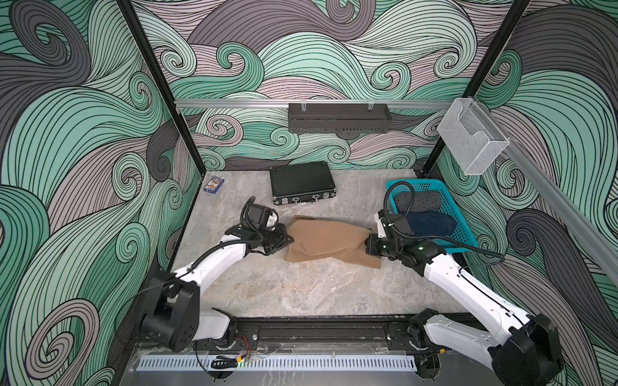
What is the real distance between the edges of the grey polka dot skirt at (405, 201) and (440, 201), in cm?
15.1
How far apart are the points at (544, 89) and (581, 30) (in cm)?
13.9
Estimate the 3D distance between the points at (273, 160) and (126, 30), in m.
0.71
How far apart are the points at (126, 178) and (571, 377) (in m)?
1.36
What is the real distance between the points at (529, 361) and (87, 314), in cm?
96.0
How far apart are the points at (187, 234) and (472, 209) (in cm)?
118.8
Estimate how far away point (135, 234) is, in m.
0.80
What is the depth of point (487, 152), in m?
0.76
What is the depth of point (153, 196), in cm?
87.9
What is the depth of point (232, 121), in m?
1.06
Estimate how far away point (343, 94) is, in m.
0.96
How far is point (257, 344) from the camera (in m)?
0.73
